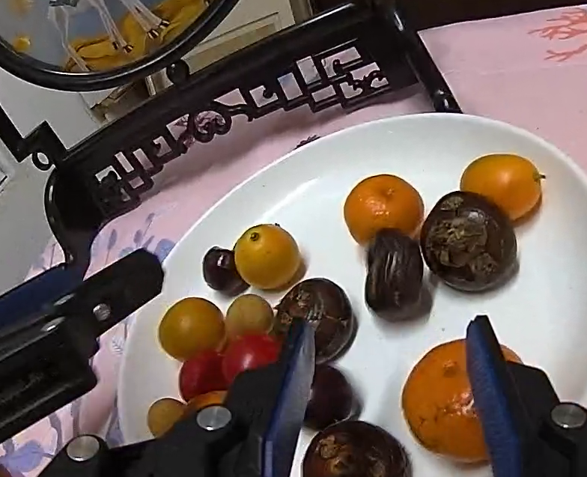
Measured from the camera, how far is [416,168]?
267 mm

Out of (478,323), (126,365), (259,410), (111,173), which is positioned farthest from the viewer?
(111,173)

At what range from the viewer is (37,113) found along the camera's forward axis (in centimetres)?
115.7

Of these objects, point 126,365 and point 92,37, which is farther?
point 92,37

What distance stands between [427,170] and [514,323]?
116 mm

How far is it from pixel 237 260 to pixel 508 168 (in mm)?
147

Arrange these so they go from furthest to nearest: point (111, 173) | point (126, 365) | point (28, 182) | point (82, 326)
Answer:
point (28, 182) > point (111, 173) > point (126, 365) > point (82, 326)

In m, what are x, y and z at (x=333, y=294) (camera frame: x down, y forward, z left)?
(0.026, 0.211, -0.018)

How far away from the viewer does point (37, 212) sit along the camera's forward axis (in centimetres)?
118.5

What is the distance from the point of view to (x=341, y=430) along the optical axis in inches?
6.28

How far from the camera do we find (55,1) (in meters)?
0.307

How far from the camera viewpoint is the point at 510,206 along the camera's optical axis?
19.1 cm

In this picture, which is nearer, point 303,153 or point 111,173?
point 303,153

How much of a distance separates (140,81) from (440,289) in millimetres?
1447

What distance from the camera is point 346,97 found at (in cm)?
36.8

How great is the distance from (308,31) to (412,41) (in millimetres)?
82

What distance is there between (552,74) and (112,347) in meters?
0.381

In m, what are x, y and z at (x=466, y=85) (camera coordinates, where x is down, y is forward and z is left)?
(-0.120, 0.328, -0.133)

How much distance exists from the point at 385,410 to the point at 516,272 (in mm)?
86

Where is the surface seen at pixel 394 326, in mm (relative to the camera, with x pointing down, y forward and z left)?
(42, 209, -46)

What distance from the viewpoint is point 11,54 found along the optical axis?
1.079ft

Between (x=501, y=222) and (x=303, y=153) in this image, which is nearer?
(x=501, y=222)

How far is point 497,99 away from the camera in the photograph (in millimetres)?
299
